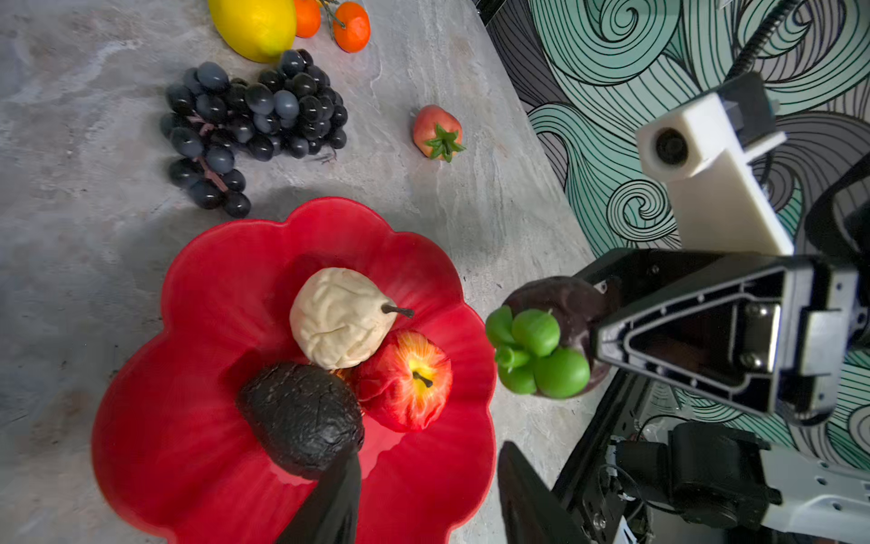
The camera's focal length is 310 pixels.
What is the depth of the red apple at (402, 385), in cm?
20.9
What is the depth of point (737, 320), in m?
0.134
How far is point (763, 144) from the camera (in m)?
0.147
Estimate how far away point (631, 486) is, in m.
0.374
